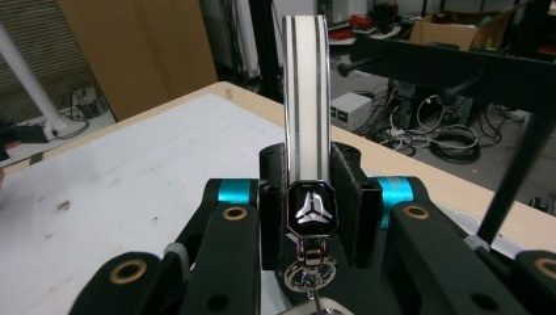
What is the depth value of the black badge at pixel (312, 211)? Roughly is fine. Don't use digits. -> ninety-one millimetres
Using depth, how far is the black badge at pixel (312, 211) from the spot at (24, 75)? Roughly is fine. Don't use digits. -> two thousand three hundred ninety-five millimetres
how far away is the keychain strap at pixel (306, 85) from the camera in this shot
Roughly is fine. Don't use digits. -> one hundred one millimetres
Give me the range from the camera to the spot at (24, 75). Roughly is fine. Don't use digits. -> one thousand seven hundred eighty-five millimetres
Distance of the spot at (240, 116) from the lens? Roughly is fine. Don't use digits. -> five hundred fifty-five millimetres
